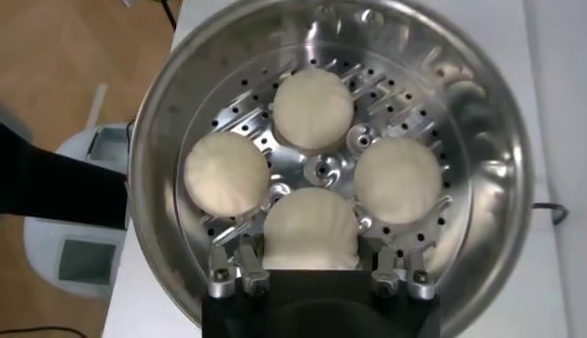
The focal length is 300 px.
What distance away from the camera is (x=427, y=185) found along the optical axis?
241 mm

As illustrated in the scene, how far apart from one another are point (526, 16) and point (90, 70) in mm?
1704

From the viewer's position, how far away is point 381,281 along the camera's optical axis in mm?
146

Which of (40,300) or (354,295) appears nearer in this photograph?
(354,295)

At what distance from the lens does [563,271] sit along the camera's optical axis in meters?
0.40

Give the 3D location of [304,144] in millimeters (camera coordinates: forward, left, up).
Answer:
(288, -7, 24)

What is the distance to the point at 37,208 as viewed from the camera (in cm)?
70.9

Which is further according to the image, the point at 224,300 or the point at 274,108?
the point at 274,108

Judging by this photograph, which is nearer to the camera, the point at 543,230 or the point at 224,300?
the point at 224,300

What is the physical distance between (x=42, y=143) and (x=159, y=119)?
1.51 m

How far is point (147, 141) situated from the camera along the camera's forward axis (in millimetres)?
241

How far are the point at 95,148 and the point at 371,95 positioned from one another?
108.6cm

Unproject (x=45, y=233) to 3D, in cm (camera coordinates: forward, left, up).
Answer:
(91.3, 77.2, -19.4)

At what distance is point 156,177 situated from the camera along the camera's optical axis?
252 millimetres

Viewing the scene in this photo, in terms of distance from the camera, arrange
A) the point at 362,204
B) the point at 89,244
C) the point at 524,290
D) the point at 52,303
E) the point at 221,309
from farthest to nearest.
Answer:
1. the point at 52,303
2. the point at 89,244
3. the point at 524,290
4. the point at 362,204
5. the point at 221,309

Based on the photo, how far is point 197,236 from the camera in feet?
0.90

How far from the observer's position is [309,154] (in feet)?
0.98

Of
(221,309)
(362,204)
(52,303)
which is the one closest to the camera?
(221,309)

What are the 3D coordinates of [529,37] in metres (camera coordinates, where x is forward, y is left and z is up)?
(0.500, -0.391, 0.223)

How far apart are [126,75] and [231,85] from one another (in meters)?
1.40

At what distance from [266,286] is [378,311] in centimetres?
5.4

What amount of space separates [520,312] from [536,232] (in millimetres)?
109

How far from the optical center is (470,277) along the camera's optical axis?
20.5 centimetres
